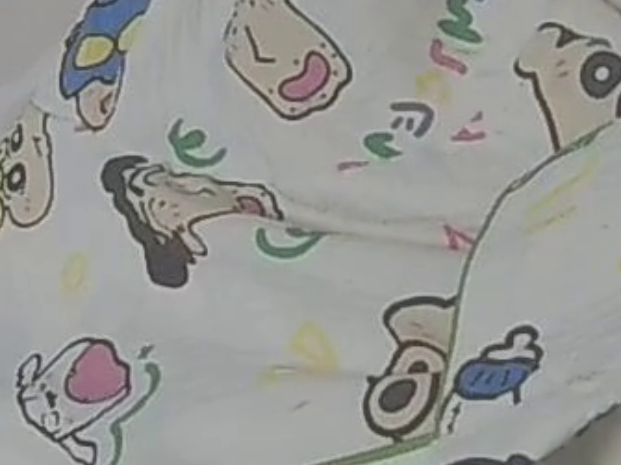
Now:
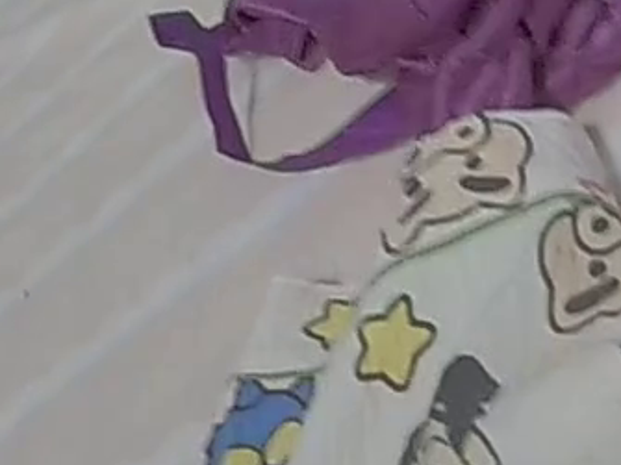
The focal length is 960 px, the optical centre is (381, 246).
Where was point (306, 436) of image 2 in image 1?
[151, 15]
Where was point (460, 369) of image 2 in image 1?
out of view
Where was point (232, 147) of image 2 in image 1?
out of view
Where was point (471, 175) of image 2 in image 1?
out of view
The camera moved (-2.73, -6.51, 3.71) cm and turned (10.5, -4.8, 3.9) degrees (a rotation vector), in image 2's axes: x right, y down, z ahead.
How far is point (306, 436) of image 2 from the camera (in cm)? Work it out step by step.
In image 1: (151, 15)
Lens distortion: too large to triangulate
Depth ≈ 25.7 cm
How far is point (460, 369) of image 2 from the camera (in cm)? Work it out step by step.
In image 1: out of view, so can't triangulate
Depth ≈ 22.5 cm
